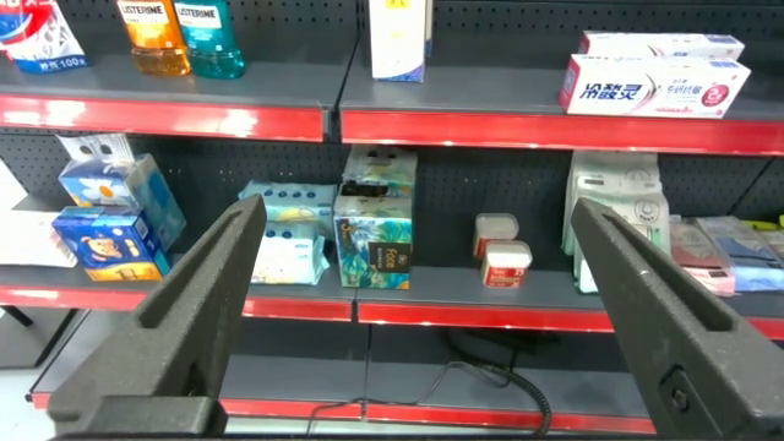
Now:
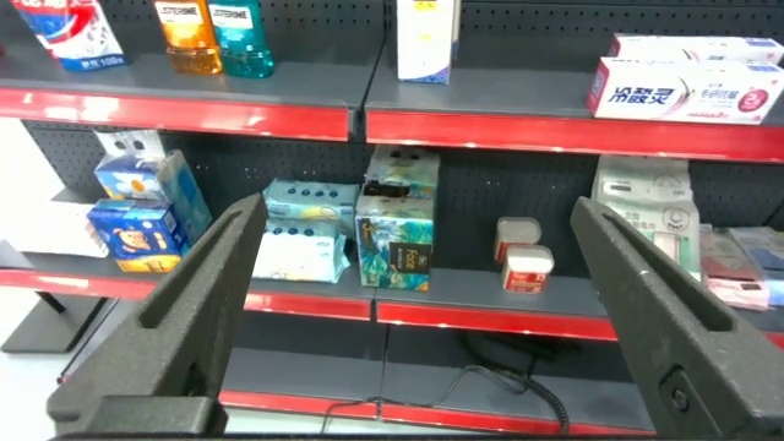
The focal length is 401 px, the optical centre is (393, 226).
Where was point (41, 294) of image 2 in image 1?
[5, 308]
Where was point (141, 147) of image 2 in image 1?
[108, 152]
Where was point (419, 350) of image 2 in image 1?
[402, 349]
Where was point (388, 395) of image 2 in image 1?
[373, 394]
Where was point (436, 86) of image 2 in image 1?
[411, 84]
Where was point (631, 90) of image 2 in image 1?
[601, 86]
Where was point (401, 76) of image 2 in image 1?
[375, 75]
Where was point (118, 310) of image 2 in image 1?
[90, 321]
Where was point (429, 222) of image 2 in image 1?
[408, 221]
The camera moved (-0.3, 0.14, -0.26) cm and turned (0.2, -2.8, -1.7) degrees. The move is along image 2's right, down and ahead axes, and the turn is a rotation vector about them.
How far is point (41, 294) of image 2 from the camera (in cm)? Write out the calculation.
Match in image 1: (5, 308)
Lens distortion: small
Without the rotation = (5, 308) rotated by (-0.2, 2.8, 1.7) degrees = (39, 295)
Shift in x = 39 - 41 = -2 px, too small to triangulate
Depth ≈ 124.7 cm
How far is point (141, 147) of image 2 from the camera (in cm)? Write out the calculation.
Match in image 1: (108, 152)
Lens distortion: small
Without the rotation = (108, 152) rotated by (-0.2, 2.8, 1.7) degrees = (139, 148)
Shift in x = 139 - 141 = -2 px, too small to triangulate
Depth ≈ 75.7 cm
